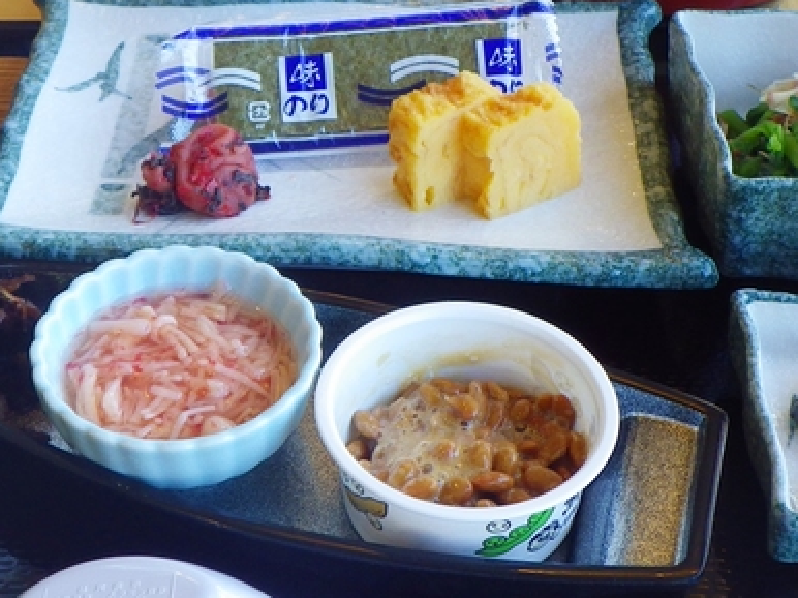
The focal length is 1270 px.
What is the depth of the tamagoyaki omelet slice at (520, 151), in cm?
41.7
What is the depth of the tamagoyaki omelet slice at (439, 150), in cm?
42.3
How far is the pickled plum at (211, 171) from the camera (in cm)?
42.7
